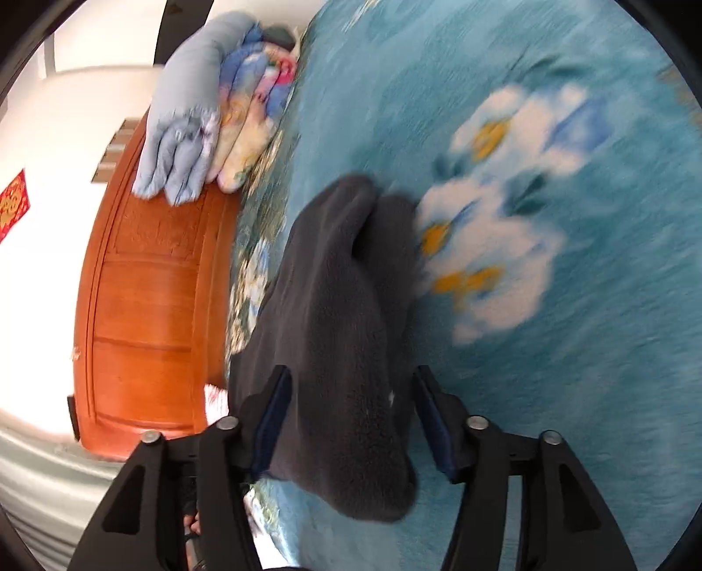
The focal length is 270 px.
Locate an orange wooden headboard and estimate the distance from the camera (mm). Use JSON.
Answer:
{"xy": [145, 308], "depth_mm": 693}

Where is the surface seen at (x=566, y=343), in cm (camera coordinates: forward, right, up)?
(8.4, 8.9, -1.7)

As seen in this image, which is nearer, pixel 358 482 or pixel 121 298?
pixel 358 482

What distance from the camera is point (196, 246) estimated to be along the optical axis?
0.808 meters

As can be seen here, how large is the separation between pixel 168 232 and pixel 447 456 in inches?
38.93

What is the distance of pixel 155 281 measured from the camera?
0.717 m

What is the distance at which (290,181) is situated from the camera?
1.428ft

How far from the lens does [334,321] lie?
5.74 inches

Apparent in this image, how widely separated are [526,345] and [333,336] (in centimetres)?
9.7

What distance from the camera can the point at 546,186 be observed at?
0.305 ft

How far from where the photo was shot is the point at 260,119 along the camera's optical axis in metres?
0.589

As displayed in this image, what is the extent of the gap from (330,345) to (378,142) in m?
0.189

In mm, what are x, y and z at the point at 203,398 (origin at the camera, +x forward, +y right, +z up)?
(762, -489, -322)

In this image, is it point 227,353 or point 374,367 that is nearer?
point 374,367

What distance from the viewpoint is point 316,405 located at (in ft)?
0.433

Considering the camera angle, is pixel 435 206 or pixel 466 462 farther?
pixel 435 206

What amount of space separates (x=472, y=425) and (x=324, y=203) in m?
0.209

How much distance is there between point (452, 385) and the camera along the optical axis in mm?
134
